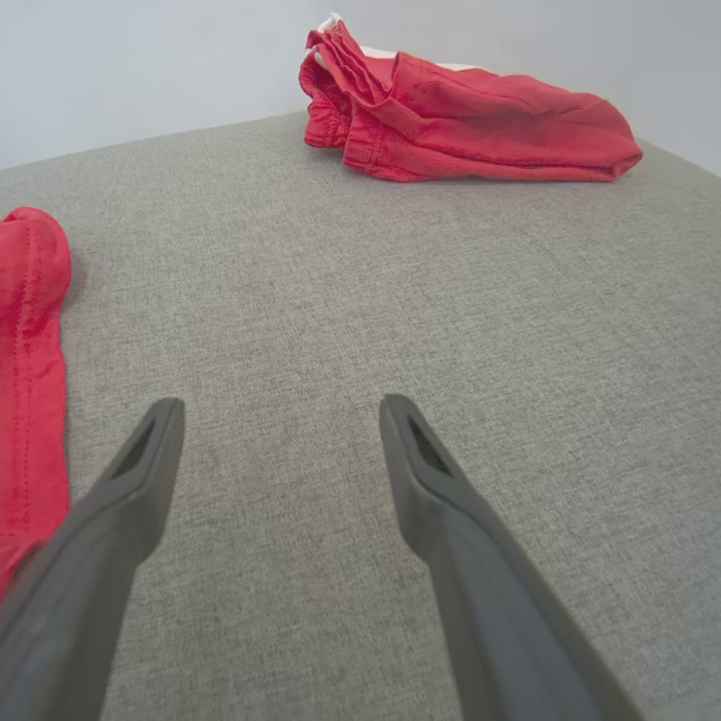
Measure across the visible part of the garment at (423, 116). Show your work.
Actual size ≈ 19.7 cm
Endpoints: (299, 78), (617, 177)
Apparent size = √((617 − 299)² + (177 − 78)²) = 333 px
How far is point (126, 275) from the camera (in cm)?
21.8
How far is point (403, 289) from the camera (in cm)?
19.9
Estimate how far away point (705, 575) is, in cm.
12.2
